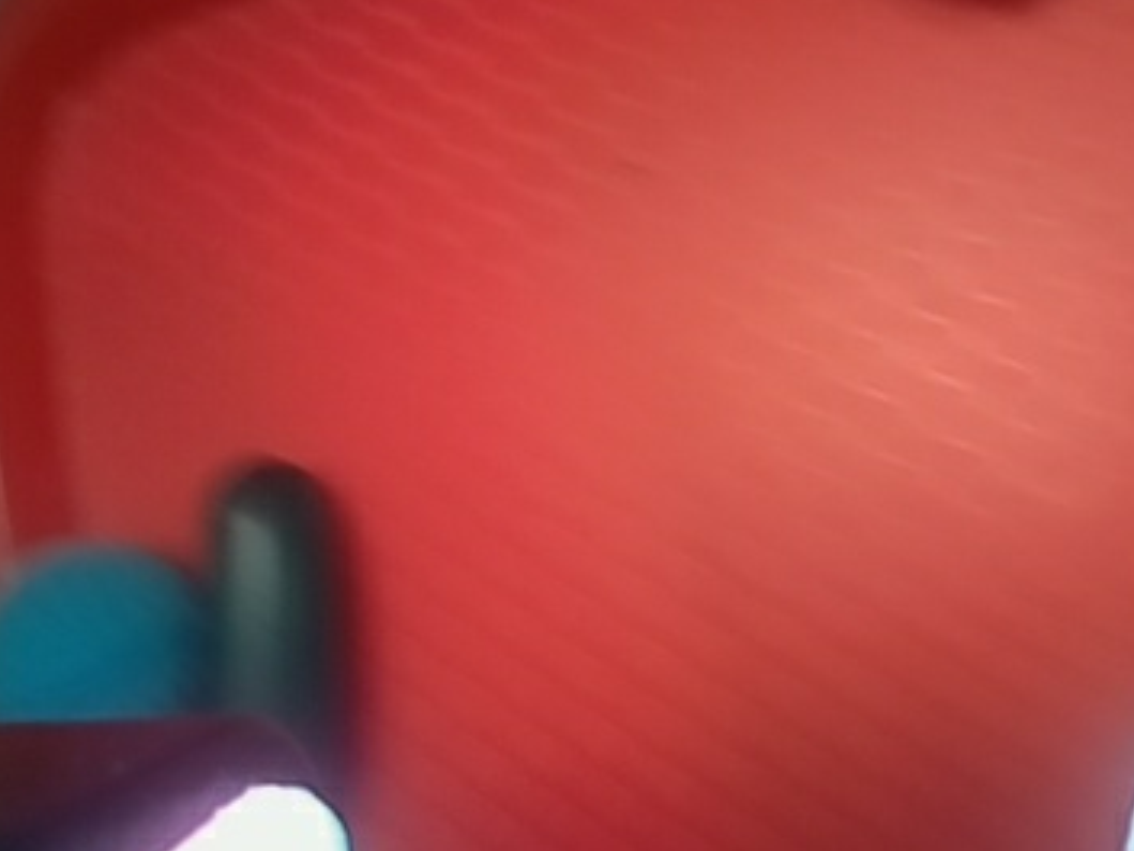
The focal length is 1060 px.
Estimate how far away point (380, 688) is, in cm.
20.4
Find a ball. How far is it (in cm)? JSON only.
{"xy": [81, 634], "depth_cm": 18.1}
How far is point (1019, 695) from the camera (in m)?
0.186
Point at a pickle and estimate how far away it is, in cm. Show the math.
Location: (281, 586)
Edges: (215, 618), (344, 610)
Apparent size = sqrt((344 - 215)**2 + (618 - 610)**2) = 129 px
Physical size ~ 2.2 cm
Distance from the camera = focal length * physical size / apparent size = 1060 * 2.2 / 129 = 18.1 cm
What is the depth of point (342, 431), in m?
0.210
